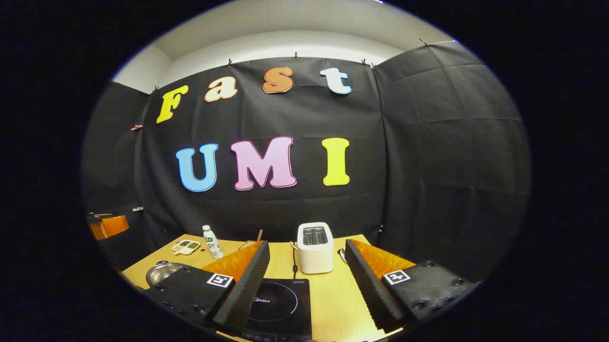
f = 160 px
more remote of the white toaster @ [315, 247] and the point at [177, 145]: the point at [177, 145]
the point at [270, 185] depth estimate: 88.5 cm
estimated 3D distance, the point at [323, 197] to the white toaster @ [315, 247]: 48.8 cm
measured depth of the point at [199, 226]: 81.5 cm
the point at [263, 129] depth (from camera): 85.8 cm
direct distance the point at [199, 226]–the point at [270, 185]: 63.7 cm
the point at [208, 98] depth value: 76.7 cm
d(the point at [177, 145], the point at [347, 146]): 113.9 cm
